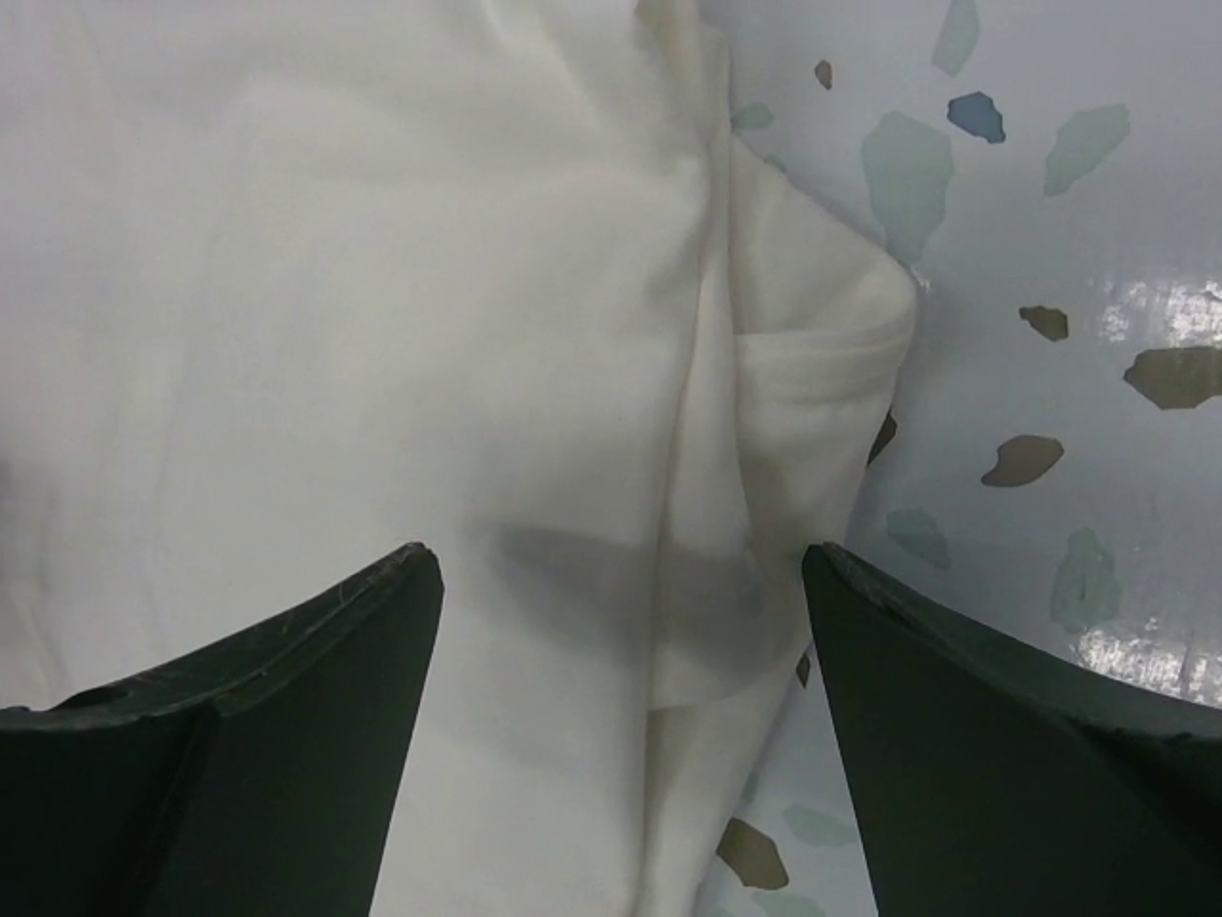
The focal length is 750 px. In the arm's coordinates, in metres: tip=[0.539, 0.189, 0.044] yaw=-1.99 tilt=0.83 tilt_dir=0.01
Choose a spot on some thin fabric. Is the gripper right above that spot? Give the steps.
Thin fabric: pixel (371, 276)
Where the gripper would land: (628, 555)
Gap right in the image ≈ -0.065 m
Gap up in the image ≈ 0.059 m
Image right, in the arm's axes = (cos(yaw), sin(yaw)) = (cos(-1.99), sin(-1.99)) = (-0.407, -0.913)
Image up, in the arm's axes = (-sin(yaw), cos(yaw)) = (0.913, -0.407)
Move = gap right × image right + gap up × image up = -0.065 × (-0.407, -0.913) + 0.059 × (0.913, -0.407) = (0.080, 0.035) m
Goal = tip + move = (0.539, 0.189) + (0.080, 0.035) = (0.619, 0.224) m
Length of the move = √(0.080² + 0.035²) = 0.087 m
Lined up (within 0.02 m)? 0.087 ≥ 0.02, so no
